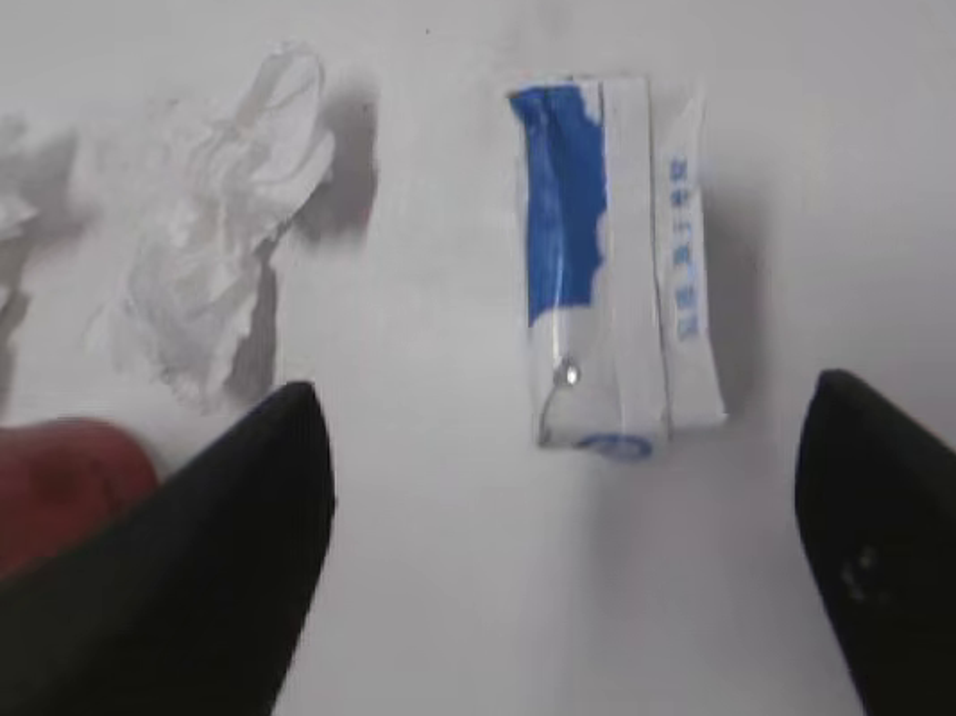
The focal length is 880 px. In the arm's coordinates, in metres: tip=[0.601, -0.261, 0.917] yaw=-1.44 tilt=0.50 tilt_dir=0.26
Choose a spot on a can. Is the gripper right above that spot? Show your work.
Can: at (54, 487)
Where the gripper would land: (577, 426)
Gap right in the picture ≈ -0.126 m
Gap up in the picture ≈ -0.021 m
Picture right, in the arm's axes = (cos(yaw), sin(yaw)) = (cos(-1.44), sin(-1.44)) = (0.130, -0.991)
Picture up, in the arm's axes = (-sin(yaw), cos(yaw)) = (0.991, 0.130)
Move = gap right · picture right + gap up · picture up = -0.126 · (0.130, -0.991) + (-0.021) · (0.991, 0.130) = (-0.037, 0.122) m
New position = tip + move = (0.601, -0.261) + (-0.037, 0.122) = (0.564, -0.139) m
Length of the move = √((-0.037)² + 0.122²) = 0.127 m
Lined up (within 0.02 m)? 0.127 ≥ 0.02, so no
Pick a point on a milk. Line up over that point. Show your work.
Milk: at (613, 281)
Where the gripper would land: (577, 426)
Gap right in the picture ≈ 0.006 m
Gap up in the picture ≈ 0.024 m
Picture right, in the arm's axes = (cos(yaw), sin(yaw)) = (cos(-1.44), sin(-1.44)) = (0.130, -0.991)
Picture up, in the arm's axes = (-sin(yaw), cos(yaw)) = (0.991, 0.130)
Move = gap right · picture right + gap up · picture up = 0.006 · (0.130, -0.991) + 0.024 · (0.991, 0.130) = (0.025, -0.003) m
New position = tip + move = (0.601, -0.261) + (0.025, -0.003) = (0.626, -0.264) m
Length of the move = √(0.025² + (-0.003)²) = 0.025 m
Already lined up (within 0.02 m)? 0.025 ≥ 0.02, so no
